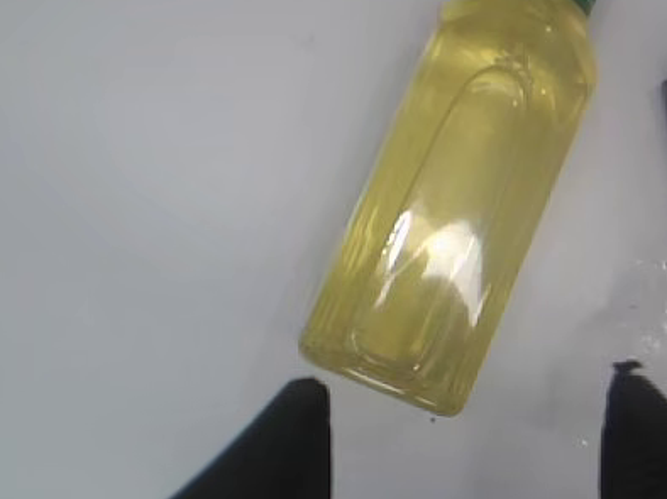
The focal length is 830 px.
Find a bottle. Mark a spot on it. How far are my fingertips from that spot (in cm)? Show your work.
Where the fingertips would meet: at (466, 438), depth ≈ 12.0 cm
Bottle: at (413, 295), depth ≈ 26.8 cm
Ahead = object depth − fingertip depth = 26.8 − 12.0 = 14.8 cm
Right of the fingertips ≈ -1.4 cm
Down from the fingertips ≈ -0.7 cm
Total distance = √(ahead² + right² + down²) = √(14.8² + (-1.4)² + (-0.7)²) = 14.9 cm
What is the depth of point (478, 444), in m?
0.318
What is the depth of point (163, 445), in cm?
30.6
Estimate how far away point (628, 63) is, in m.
0.335
